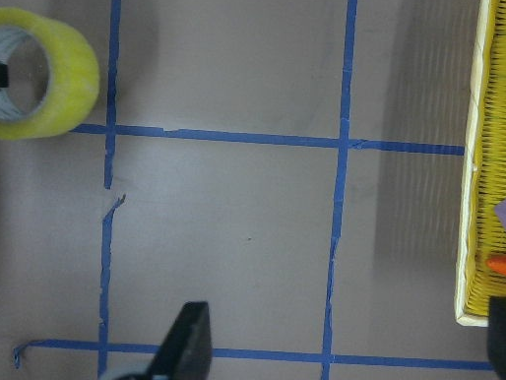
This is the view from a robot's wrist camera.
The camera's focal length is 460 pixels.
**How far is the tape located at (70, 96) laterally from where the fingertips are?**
Left: 22.1 centimetres.

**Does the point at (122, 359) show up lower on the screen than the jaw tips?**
Yes.

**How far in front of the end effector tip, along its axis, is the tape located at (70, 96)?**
23.7 centimetres.

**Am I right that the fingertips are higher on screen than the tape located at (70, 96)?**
No.

